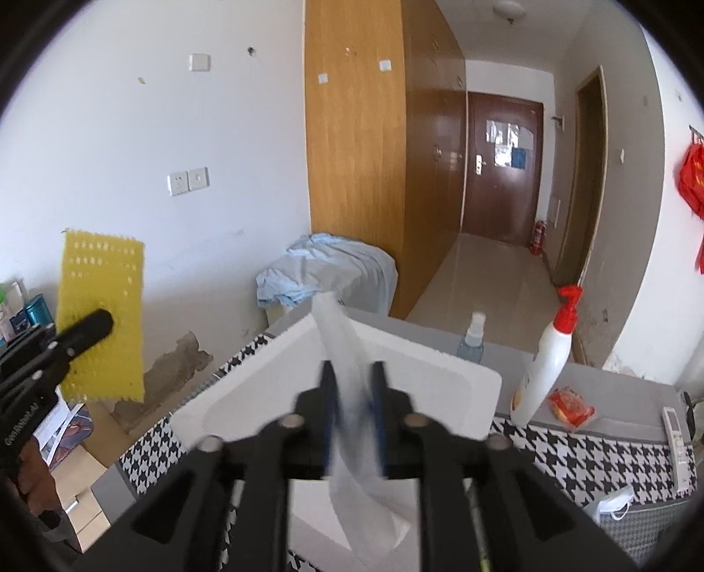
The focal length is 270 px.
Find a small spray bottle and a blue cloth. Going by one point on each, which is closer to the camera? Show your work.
Small spray bottle: at (472, 337), depth ≈ 31.3 cm
Blue cloth: at (326, 269), depth ≈ 126.8 cm
Depths: 31.3 < 126.8
Closer to the camera: small spray bottle
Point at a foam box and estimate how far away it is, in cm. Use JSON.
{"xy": [440, 374], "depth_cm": 18.7}
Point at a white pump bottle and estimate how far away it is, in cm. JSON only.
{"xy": [548, 359], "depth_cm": 23.8}
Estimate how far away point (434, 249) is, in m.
2.122
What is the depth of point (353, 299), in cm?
118.8
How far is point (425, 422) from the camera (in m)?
0.074
